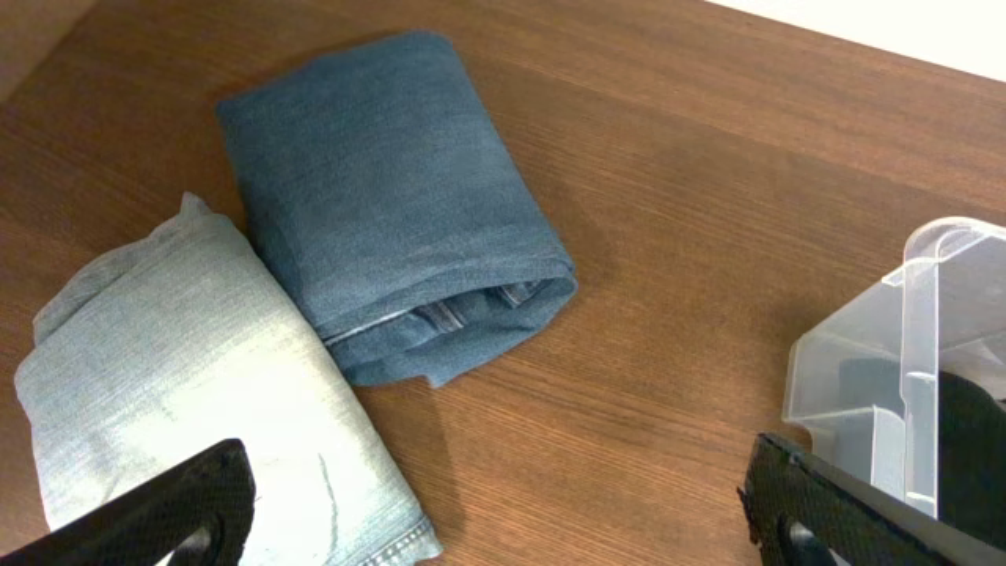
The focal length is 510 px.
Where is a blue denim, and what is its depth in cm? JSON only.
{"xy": [406, 242], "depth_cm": 31.6}
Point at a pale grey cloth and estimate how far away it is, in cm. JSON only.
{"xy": [176, 363], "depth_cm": 28.8}
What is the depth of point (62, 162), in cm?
39.8
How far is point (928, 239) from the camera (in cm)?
24.2
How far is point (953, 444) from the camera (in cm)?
33.2
